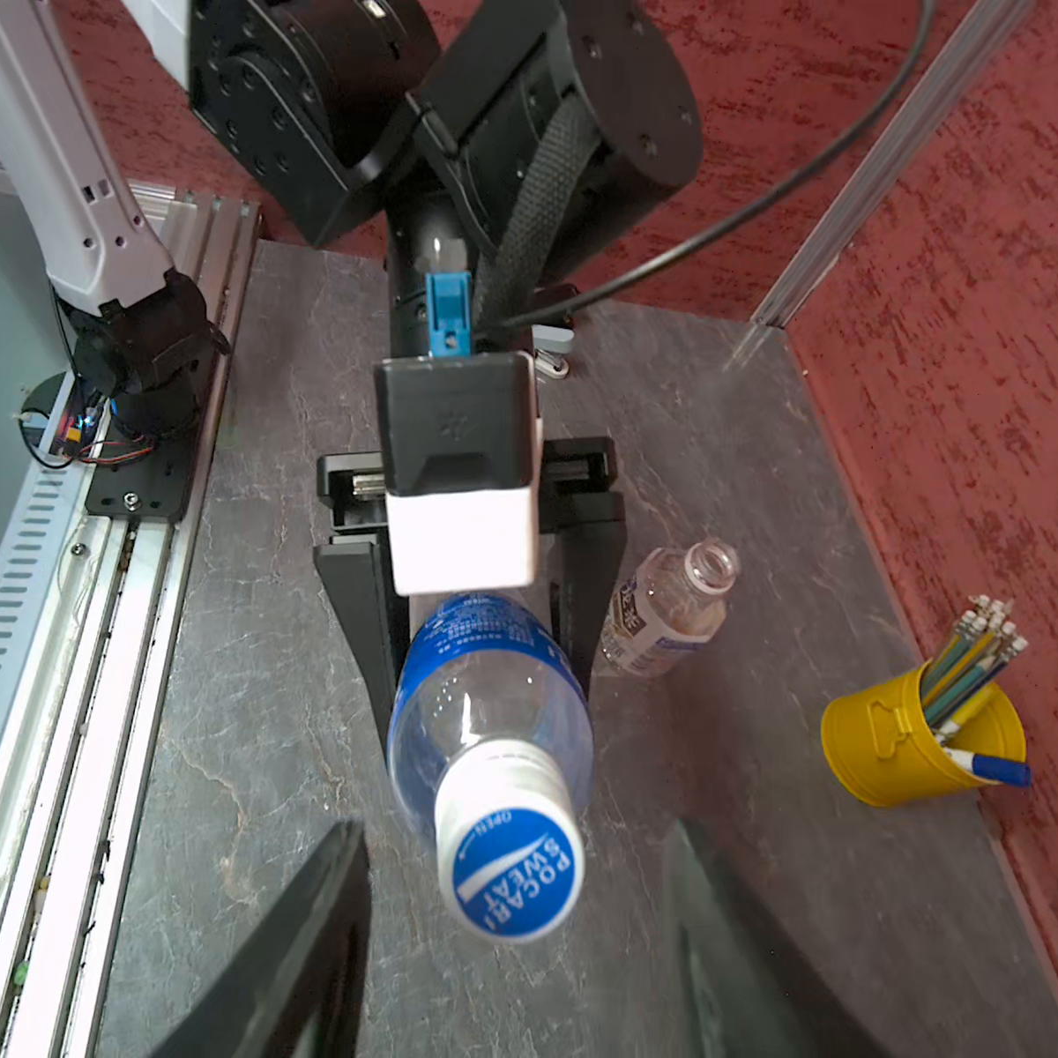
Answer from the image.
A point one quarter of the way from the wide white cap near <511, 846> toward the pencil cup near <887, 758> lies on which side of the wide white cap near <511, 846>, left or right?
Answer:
Right
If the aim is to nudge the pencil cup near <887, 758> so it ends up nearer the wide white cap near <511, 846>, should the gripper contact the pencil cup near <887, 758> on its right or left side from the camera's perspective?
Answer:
Right
